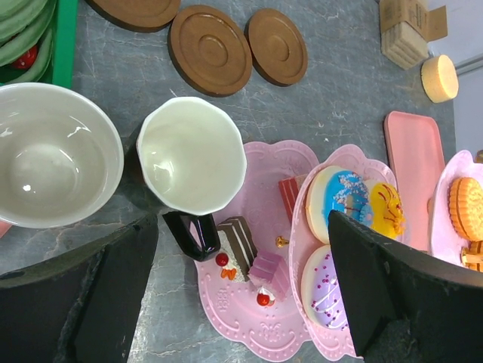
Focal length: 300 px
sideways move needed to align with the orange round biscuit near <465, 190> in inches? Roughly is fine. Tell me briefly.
6 inches to the right.
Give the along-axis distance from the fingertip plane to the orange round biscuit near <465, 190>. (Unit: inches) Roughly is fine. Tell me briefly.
2 inches in the pointing direction.
